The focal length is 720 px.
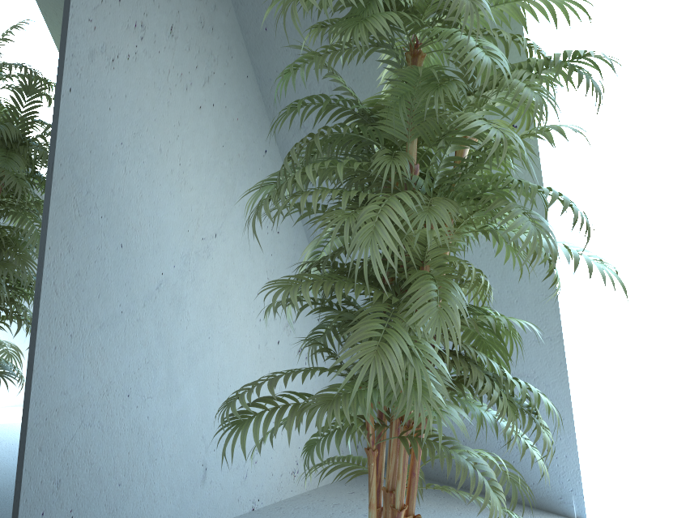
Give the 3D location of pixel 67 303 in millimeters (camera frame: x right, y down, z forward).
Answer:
(-870, 140, 2225)

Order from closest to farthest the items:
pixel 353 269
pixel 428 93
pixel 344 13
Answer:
pixel 428 93, pixel 353 269, pixel 344 13

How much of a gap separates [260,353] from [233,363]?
0.56 feet

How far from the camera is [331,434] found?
184 cm

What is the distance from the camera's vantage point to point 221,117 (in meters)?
2.75

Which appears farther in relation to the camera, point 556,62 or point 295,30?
point 295,30

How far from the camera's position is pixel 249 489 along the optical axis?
3.06m

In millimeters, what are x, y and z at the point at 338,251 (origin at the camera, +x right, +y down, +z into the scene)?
(-16, -19, 1849)

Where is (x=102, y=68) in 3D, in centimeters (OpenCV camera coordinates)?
(-78, -61, 227)

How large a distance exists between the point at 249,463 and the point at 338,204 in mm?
1752

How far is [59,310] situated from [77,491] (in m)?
0.60

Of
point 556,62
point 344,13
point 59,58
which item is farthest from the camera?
point 344,13

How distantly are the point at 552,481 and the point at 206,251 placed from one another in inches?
76.4

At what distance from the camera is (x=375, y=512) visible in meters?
1.86

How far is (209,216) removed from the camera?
2735mm

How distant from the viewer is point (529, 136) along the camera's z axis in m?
1.75

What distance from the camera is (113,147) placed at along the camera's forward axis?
2331 mm

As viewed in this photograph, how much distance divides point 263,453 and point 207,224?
3.51ft

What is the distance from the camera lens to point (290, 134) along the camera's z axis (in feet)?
9.79

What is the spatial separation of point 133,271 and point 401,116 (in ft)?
3.82

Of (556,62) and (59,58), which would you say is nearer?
(556,62)

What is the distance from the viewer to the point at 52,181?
84.5 inches

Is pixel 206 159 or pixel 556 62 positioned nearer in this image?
pixel 556 62
